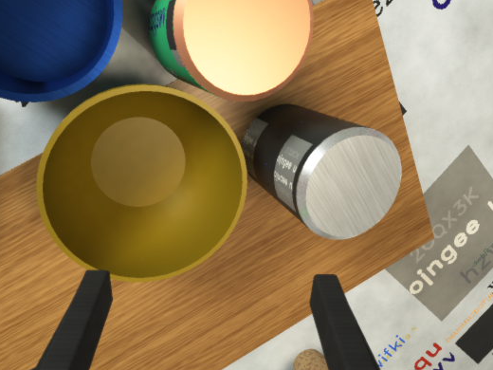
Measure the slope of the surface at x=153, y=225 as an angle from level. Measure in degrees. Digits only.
55
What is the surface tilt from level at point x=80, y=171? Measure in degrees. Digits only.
51
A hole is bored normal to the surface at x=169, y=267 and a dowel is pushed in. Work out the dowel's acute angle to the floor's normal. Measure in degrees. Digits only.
87
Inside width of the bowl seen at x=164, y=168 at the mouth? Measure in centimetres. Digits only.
12
